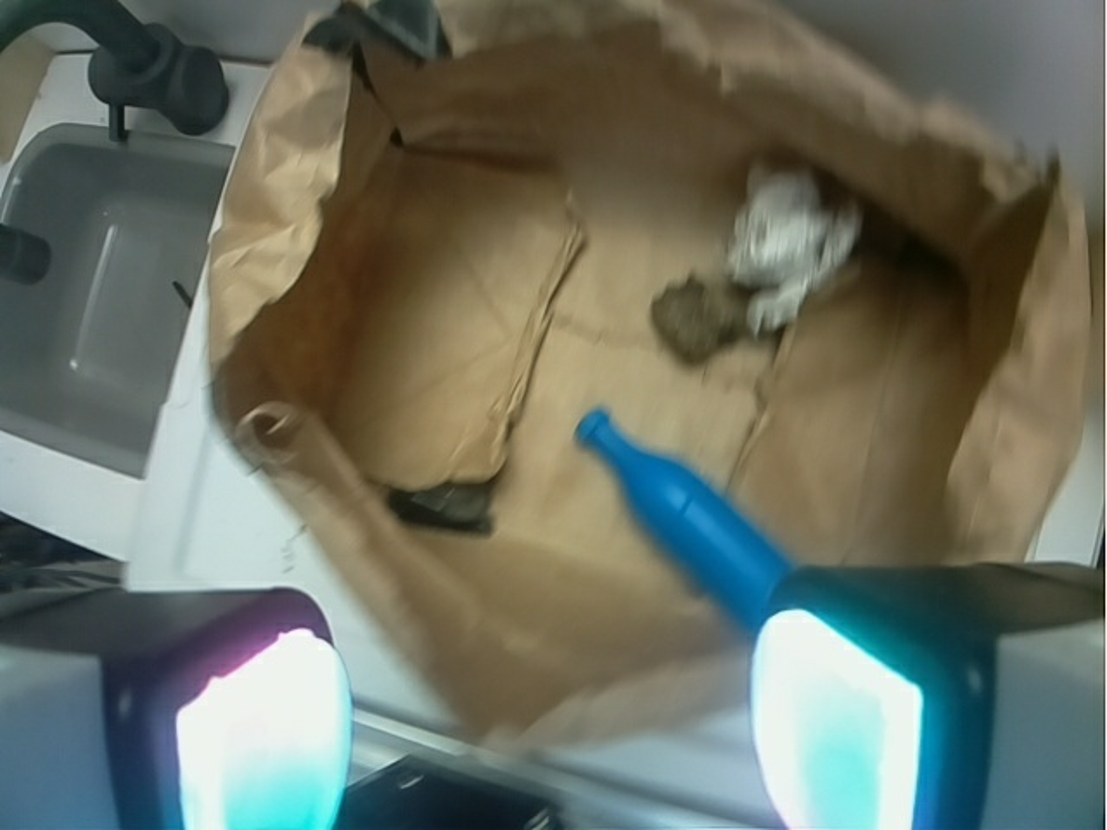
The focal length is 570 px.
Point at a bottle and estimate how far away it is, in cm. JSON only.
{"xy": [689, 514], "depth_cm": 22.4}
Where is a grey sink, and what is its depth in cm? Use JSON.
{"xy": [104, 286], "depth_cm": 35.2}
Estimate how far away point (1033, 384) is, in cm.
14.4
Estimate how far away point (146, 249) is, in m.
0.350
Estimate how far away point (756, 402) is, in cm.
25.5
